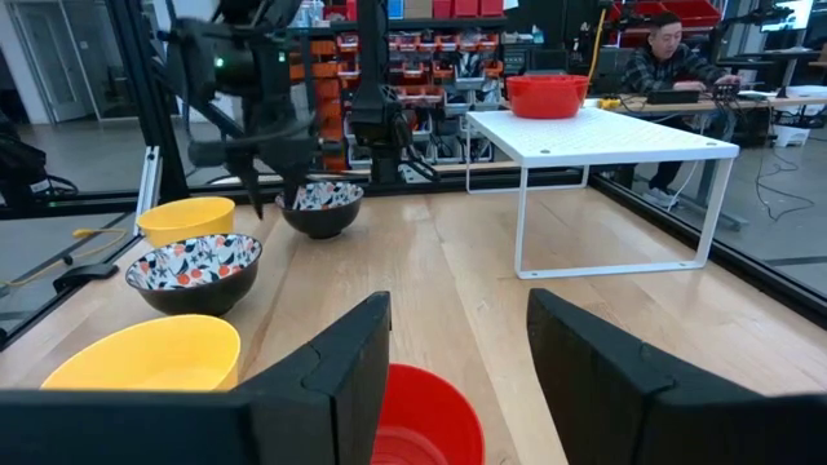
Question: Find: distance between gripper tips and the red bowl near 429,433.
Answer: ~7.3 inches

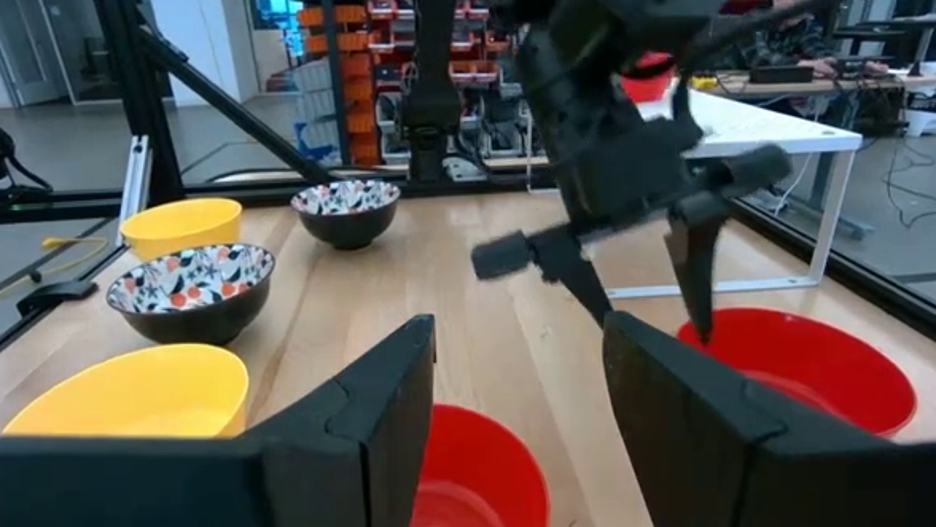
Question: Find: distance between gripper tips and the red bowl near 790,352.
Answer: ~12.1 inches

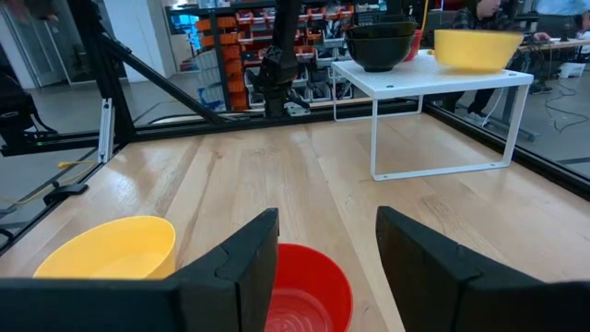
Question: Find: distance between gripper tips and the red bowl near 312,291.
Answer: ~7.1 inches

